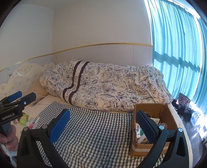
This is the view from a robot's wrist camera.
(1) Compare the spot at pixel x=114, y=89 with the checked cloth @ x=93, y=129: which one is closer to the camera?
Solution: the checked cloth @ x=93, y=129
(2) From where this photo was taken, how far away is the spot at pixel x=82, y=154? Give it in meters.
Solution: about 0.297 meters
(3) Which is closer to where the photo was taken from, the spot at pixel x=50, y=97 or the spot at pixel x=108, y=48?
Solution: the spot at pixel x=50, y=97
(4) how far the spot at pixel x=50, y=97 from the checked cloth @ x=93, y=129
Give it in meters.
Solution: about 0.743 meters
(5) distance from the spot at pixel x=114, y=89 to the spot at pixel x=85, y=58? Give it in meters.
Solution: about 0.924 meters
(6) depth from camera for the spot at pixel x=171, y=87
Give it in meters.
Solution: about 1.197 meters
